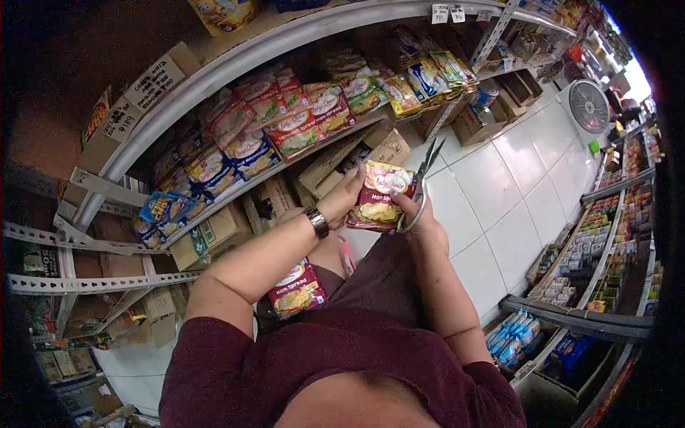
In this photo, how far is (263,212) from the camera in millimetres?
752

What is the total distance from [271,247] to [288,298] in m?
0.134

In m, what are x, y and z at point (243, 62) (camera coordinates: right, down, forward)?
(-0.121, -0.194, 0.218)

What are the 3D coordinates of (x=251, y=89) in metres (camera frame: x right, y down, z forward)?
(-0.185, -0.263, 0.394)

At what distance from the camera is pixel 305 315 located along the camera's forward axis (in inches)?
14.78

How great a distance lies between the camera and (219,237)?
581mm

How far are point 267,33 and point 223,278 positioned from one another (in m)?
0.347

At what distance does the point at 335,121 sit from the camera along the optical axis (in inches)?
19.02

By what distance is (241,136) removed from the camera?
0.438 meters

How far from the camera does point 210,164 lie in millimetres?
438

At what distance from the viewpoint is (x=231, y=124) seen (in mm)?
393

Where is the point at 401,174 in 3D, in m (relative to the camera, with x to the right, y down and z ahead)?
(0.116, -0.063, 0.374)

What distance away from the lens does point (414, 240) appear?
1.242 feet

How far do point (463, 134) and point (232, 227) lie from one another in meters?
1.105

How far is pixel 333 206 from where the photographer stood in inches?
13.87

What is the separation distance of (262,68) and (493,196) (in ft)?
3.901

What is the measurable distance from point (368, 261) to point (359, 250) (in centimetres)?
41.6
